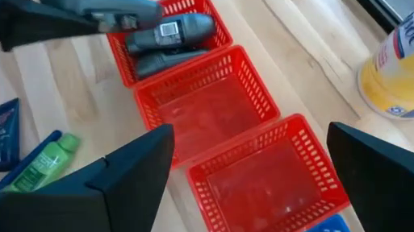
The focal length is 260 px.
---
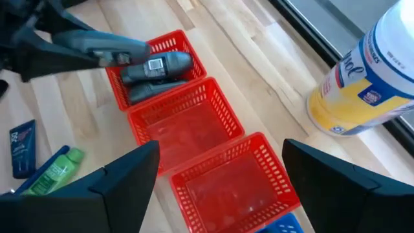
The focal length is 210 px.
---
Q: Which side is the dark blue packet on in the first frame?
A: left
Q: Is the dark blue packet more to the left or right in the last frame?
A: left
